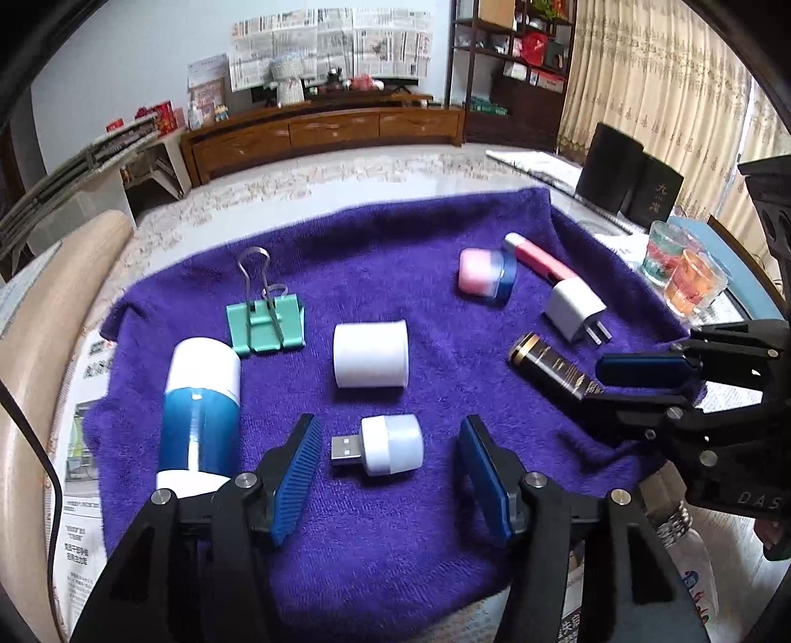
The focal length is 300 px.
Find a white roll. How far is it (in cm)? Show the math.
Pixel: (369, 353)
Edges: (333, 355), (408, 353)
Span in pixels = √((408 − 333)² + (355 − 353)²) = 75 px
Physical span ≈ 3.0 cm
Depth = focal length × physical span / span in pixels = 300 × 3.0 / 75 = 12.0 cm
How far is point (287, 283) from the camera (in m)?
0.18
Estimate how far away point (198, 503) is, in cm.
6.4
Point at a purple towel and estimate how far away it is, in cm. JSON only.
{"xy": [380, 557], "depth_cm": 9.3}
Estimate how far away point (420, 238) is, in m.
0.21
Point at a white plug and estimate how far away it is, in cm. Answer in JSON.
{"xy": [388, 443], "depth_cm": 10.3}
